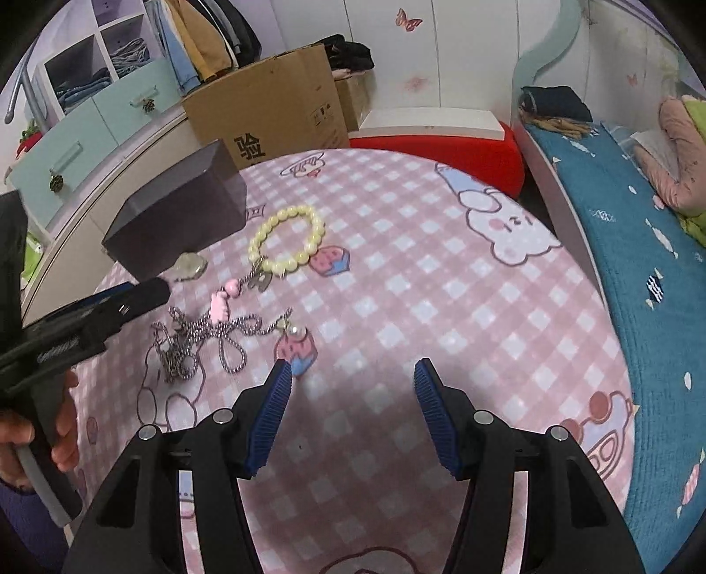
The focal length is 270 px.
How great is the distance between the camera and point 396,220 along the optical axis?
0.193 m

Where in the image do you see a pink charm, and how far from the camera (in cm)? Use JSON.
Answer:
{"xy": [219, 304], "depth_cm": 17.4}

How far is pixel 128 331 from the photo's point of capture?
0.635 feet

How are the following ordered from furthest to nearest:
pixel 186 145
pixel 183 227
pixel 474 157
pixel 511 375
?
pixel 474 157 > pixel 186 145 > pixel 183 227 > pixel 511 375

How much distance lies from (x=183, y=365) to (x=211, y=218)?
0.127 meters

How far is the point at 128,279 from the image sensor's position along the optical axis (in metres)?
0.243

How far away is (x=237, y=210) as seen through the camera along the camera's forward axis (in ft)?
0.723

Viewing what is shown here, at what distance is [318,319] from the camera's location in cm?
16.0

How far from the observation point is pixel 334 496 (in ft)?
0.335

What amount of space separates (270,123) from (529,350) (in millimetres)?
866

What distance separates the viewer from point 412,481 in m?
0.100

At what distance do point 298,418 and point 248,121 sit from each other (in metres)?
0.880

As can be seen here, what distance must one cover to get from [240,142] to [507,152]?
1.033 m

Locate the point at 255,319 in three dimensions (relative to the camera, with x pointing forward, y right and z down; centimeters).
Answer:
(16.9, -6.4, 1.5)

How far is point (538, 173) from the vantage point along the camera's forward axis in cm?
80.1

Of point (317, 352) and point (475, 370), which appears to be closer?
point (475, 370)

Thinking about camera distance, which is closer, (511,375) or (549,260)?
(511,375)

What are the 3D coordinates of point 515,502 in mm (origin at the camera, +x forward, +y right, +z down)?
(81, 74, 94)
